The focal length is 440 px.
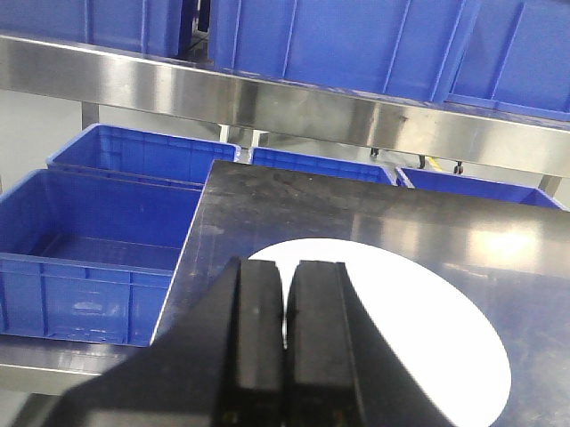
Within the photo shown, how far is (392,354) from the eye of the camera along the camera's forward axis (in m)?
0.081

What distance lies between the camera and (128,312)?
0.745m

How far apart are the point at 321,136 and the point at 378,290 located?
244mm

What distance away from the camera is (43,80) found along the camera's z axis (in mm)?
497

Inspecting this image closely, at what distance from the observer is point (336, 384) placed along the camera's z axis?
7.2 cm

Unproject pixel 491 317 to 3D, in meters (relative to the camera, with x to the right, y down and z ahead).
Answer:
(0.175, 0.101, 0.355)

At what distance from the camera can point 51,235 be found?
39.52 inches

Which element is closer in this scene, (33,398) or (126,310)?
(126,310)

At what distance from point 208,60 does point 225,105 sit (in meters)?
0.082

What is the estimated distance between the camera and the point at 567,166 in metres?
0.569

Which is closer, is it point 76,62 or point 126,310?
point 76,62

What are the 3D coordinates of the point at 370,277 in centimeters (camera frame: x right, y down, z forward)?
(7.6, 6.7, 34.5)

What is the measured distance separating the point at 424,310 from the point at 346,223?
154mm

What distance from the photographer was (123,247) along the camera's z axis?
3.330 feet

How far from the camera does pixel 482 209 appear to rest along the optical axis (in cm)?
55.5

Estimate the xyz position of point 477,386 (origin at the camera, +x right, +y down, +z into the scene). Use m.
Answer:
(0.118, 0.113, 0.255)

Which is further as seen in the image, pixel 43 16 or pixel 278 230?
pixel 43 16

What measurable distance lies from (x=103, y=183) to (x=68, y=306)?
32.0 cm

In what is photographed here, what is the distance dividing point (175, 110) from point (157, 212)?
539mm

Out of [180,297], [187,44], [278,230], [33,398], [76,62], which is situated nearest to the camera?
[180,297]

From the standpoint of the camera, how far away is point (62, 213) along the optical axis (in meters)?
1.007

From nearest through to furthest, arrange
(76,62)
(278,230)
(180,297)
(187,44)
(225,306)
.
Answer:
(225,306)
(180,297)
(278,230)
(76,62)
(187,44)

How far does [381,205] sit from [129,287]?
44.0 centimetres
